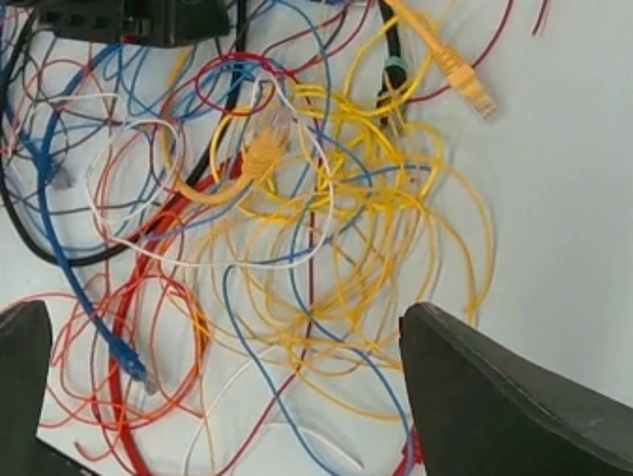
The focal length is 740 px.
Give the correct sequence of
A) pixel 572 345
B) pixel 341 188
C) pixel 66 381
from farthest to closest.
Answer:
pixel 66 381
pixel 341 188
pixel 572 345

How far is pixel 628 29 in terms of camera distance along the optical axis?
1.185 ft

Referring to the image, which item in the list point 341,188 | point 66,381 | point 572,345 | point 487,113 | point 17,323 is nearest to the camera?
point 17,323

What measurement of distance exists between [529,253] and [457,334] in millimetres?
247

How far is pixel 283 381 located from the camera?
0.401 metres

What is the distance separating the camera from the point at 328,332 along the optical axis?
37.2 cm

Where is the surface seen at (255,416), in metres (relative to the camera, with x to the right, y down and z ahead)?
(-0.034, 0.099, 0.405)

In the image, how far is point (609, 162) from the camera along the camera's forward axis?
1.155 ft

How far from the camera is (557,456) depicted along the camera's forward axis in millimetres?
84

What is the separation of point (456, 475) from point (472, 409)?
0.049 ft

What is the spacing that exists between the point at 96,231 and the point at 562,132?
0.976 ft

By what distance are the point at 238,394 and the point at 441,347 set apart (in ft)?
0.983

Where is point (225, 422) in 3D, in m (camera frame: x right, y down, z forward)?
(-0.052, 0.104, 0.412)

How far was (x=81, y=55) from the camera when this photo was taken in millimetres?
533

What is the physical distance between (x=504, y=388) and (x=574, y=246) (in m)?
0.268

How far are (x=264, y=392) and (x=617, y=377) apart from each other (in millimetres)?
175

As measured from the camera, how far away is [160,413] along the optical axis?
1.405ft

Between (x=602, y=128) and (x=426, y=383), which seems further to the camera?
(x=602, y=128)

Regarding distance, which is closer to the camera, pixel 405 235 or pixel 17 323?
pixel 17 323

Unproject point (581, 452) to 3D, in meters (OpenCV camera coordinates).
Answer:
(0.027, 0.022, 0.079)

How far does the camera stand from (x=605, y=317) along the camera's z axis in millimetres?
339

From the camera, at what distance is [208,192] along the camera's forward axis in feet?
1.480

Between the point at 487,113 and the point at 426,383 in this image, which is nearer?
the point at 426,383
